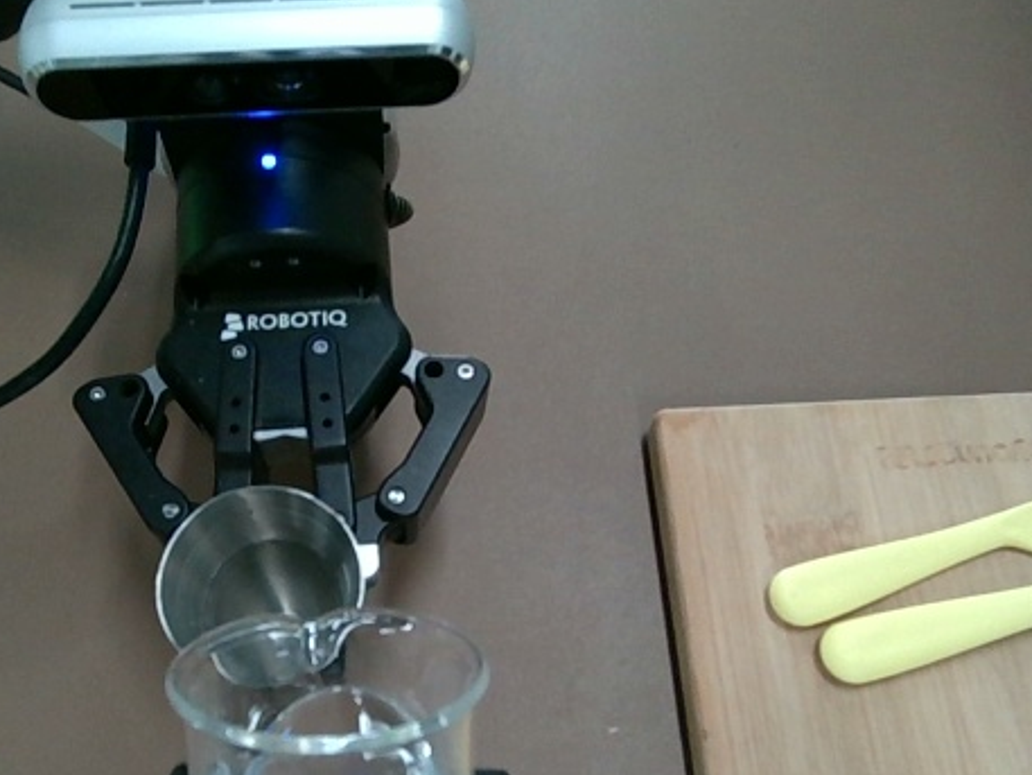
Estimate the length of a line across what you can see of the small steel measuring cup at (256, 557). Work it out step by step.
Actual span: about 5.1 cm
Opposite edges: (156, 580), (353, 536)
Apparent span = sqrt((353 - 156)^2 + (580 - 536)^2) = 202 px
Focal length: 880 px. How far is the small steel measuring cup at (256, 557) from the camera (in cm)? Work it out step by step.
Depth = focal length * actual span / apparent span = 880 * 5.1 / 202 = 22.2 cm
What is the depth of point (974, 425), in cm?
33.9
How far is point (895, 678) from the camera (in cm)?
30.5
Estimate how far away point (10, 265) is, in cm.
41.3
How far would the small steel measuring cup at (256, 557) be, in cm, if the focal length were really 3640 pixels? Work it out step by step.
Depth = focal length * actual span / apparent span = 3640 * 5.1 / 202 = 91.9 cm
